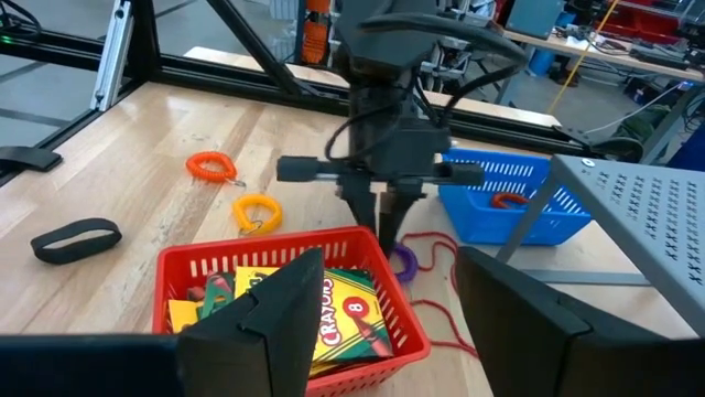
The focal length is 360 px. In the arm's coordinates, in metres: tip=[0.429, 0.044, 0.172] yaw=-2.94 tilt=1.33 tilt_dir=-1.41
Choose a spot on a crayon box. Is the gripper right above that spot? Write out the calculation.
Crayon box: pixel (332, 320)
Where the gripper would land: below the image
Error right in the image ~ -0.005 m
Error up in the image ~ 0.063 m
Image right, in the arm's axes = (cos(yaw), sin(yaw)) = (cos(-2.94), sin(-2.94)) = (-0.980, -0.200)
Image up, in the arm's axes = (-sin(yaw), cos(yaw)) = (0.200, -0.980)
Move = error right * image right + error up * image up = -0.005 * (-0.980, -0.200) + 0.063 * (0.200, -0.980) = (0.018, -0.061) m
Goal = tip + move = (0.429, 0.044) + (0.018, -0.061) = (0.447, -0.017) m
Length of the move = sqrt(0.018**2 + (-0.061)**2) = 0.064 m
Lined up (within 0.02 m)? 0.064 >= 0.02, so no
